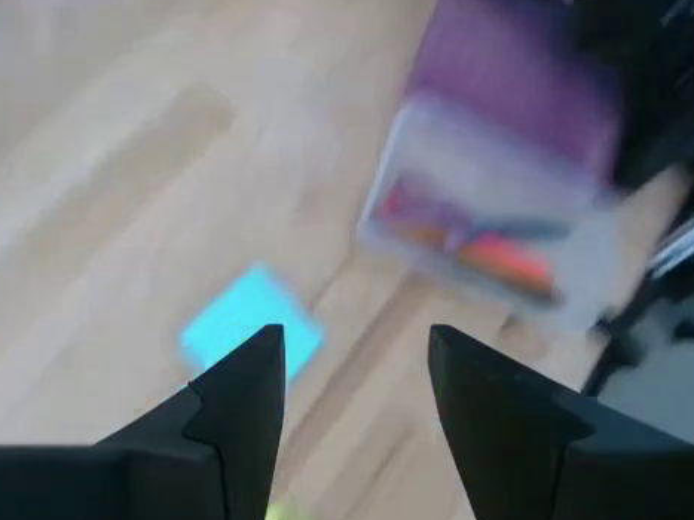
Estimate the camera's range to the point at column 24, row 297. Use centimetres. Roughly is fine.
31 centimetres.

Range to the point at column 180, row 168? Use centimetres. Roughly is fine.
36 centimetres.

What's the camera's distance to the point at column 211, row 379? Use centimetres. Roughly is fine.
8 centimetres.

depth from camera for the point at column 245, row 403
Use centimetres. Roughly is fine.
7 centimetres.

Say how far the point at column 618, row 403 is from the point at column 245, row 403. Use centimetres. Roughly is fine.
46 centimetres.

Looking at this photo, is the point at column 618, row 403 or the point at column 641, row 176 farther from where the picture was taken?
The point at column 618, row 403.

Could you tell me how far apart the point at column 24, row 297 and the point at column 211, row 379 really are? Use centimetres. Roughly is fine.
30 centimetres.

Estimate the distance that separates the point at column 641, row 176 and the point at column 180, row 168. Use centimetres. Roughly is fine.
31 centimetres.

